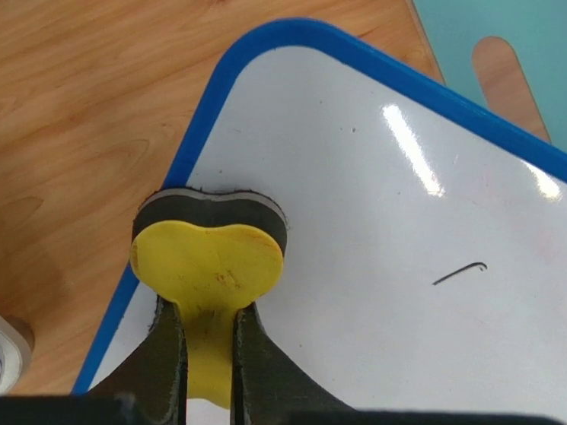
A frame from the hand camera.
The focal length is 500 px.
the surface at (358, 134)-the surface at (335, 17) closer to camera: The surface at (358, 134)
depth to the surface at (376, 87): 0.124 meters
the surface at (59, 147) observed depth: 0.244 meters
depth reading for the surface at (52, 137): 0.243 meters
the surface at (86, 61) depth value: 0.253 meters
